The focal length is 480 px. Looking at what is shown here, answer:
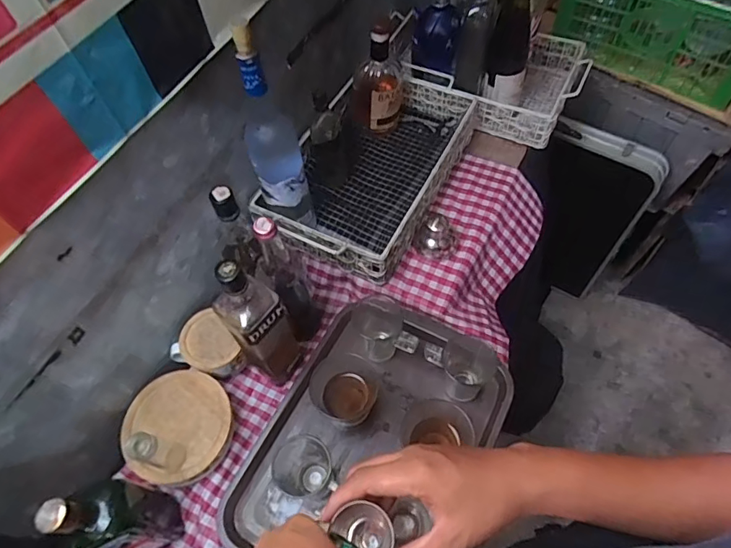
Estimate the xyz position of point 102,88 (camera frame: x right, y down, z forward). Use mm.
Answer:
(-267, -188, 485)

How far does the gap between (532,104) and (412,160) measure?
296 millimetres

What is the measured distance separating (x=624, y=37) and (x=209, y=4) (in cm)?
92.7

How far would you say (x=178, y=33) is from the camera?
55.3 centimetres

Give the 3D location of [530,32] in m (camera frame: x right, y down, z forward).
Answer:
(0.314, -0.462, 0.912)

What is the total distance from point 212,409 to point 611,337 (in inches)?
50.39

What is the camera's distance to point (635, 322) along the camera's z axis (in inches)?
59.59

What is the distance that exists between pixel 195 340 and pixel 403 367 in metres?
0.322

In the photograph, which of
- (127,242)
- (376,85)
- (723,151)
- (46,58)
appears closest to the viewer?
(46,58)

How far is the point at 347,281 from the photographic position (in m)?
0.815

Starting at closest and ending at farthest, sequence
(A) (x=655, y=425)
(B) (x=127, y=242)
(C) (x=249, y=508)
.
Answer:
(B) (x=127, y=242) → (C) (x=249, y=508) → (A) (x=655, y=425)

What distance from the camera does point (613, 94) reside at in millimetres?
1109

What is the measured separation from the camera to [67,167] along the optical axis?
48.4 centimetres

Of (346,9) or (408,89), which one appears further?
(408,89)

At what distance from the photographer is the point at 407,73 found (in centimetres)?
93.9

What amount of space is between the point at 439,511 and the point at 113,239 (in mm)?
469

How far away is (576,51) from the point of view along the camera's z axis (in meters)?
0.975

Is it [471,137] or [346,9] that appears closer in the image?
[346,9]

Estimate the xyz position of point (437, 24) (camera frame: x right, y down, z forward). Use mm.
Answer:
(127, -441, 843)

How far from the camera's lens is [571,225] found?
133.3 centimetres

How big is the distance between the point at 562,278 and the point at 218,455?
1.208m

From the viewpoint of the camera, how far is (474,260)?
31.85 inches

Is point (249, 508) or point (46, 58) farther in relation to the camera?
point (249, 508)
